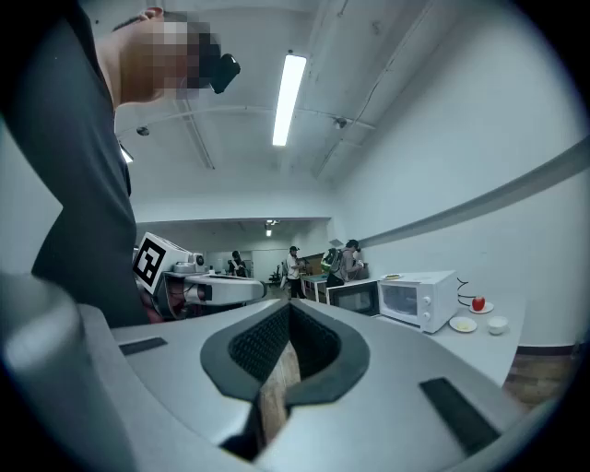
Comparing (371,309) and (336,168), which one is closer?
(371,309)

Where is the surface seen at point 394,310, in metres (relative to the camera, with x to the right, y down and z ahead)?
(0.660, 0.506, 0.729)

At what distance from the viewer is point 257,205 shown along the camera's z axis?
2811 mm

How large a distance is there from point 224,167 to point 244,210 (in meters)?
1.179

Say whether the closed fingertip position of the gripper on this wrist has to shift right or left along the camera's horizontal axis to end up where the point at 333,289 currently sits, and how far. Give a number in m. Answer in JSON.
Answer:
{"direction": "right", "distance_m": 0.255}

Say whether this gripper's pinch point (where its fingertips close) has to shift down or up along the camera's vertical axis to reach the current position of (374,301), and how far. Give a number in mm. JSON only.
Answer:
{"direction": "down", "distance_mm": 409}

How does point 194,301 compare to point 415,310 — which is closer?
point 194,301

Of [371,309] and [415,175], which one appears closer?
[371,309]

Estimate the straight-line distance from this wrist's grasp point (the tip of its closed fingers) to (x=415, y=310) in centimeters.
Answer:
99.5

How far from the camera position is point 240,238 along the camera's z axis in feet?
15.752

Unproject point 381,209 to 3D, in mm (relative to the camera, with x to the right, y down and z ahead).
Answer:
(1338, -363, 1910)

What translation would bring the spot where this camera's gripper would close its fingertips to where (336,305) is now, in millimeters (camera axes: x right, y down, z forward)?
(276, 408, 702)

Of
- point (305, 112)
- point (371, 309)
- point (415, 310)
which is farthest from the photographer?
point (305, 112)

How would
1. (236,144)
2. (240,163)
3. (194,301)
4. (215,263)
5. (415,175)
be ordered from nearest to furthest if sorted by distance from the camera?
1. (194,301)
2. (415,175)
3. (236,144)
4. (240,163)
5. (215,263)

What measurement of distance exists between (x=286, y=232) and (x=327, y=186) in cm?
252.1

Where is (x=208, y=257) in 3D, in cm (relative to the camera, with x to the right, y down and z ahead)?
(-310.5, 88.9, 459.4)

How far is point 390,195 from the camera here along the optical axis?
67.37 inches

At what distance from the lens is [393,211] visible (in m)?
1.695

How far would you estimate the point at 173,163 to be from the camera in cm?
242.0

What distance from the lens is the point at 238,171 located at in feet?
9.329

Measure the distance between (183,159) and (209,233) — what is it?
2.817 m

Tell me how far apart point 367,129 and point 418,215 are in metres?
1.587

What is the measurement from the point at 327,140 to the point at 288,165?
966 mm

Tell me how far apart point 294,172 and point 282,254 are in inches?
120.74

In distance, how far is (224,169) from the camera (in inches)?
109.66

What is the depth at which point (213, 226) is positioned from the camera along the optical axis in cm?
466.9

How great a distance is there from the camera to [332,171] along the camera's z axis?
119.40 inches
